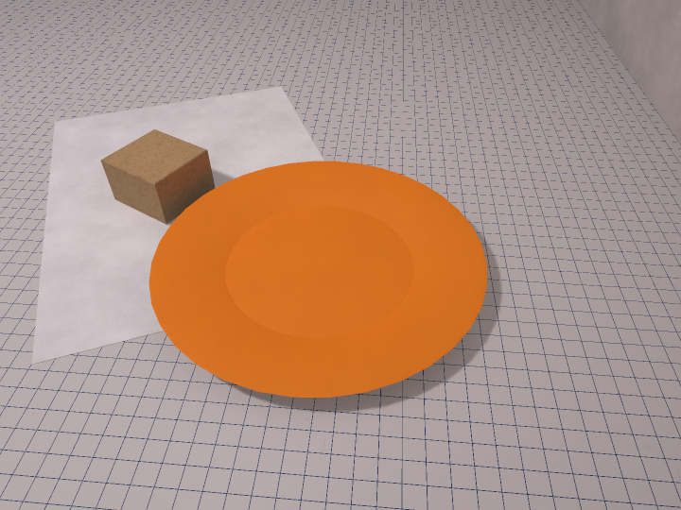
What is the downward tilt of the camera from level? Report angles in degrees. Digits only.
43

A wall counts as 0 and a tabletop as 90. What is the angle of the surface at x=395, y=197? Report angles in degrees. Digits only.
79

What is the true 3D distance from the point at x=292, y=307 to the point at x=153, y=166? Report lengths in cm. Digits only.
19

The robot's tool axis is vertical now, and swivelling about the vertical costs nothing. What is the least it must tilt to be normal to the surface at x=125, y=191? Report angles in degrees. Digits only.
90

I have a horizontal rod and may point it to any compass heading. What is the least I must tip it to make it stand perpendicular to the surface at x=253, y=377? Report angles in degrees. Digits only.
79

